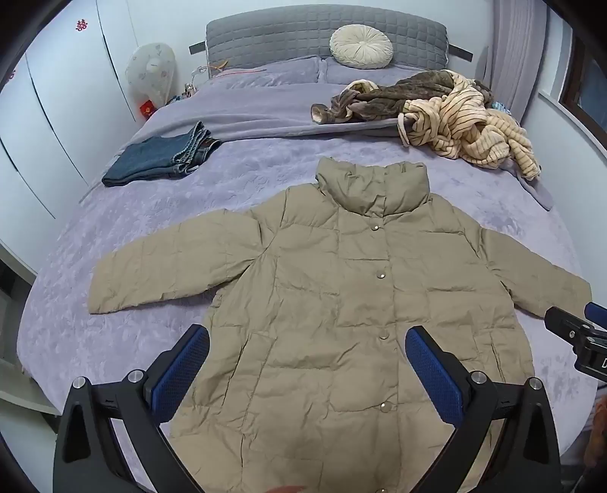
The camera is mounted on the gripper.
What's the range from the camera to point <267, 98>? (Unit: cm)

Roughly 80.4 cm.

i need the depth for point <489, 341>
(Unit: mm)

Estimated at 268 mm.

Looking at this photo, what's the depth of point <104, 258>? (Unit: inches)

Somewhere near 16.6 in.

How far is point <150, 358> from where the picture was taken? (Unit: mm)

It's 308 mm away.

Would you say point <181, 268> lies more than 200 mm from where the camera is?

Yes

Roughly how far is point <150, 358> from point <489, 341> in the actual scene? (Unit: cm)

They're about 56.0 cm apart.

